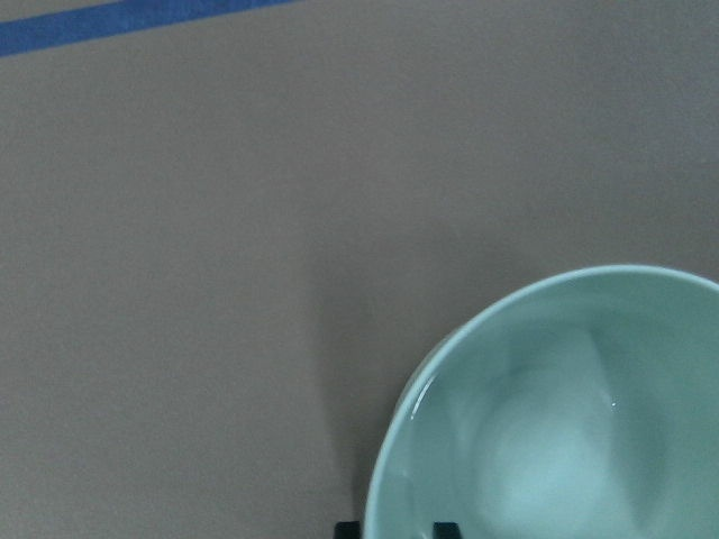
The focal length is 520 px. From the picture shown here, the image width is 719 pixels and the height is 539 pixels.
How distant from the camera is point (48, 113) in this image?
156 mm

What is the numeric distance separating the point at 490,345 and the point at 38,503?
147mm

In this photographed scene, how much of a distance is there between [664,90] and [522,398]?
115 millimetres

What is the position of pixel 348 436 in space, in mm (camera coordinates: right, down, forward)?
(-4, 52, 165)

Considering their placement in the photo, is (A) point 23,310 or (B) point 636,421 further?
(B) point 636,421

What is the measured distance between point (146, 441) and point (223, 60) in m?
0.120

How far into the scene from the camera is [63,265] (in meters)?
0.156

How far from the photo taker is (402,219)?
0.549 feet

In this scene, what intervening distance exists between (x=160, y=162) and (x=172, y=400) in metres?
0.073

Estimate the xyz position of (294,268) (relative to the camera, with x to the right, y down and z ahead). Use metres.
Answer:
(-0.020, -0.001, 0.163)

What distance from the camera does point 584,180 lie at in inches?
6.86

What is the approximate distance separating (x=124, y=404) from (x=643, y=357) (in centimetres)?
16.6

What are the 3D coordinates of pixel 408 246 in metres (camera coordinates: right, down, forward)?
(0.015, -0.008, 0.167)

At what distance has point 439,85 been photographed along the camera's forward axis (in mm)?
169

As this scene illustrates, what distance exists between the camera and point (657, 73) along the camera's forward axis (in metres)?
0.177

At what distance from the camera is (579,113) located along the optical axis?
0.174m

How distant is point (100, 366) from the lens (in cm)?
15.7

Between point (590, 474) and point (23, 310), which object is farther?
point (590, 474)

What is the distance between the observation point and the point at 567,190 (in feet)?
0.570

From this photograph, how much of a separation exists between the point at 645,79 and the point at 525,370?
4.21 inches
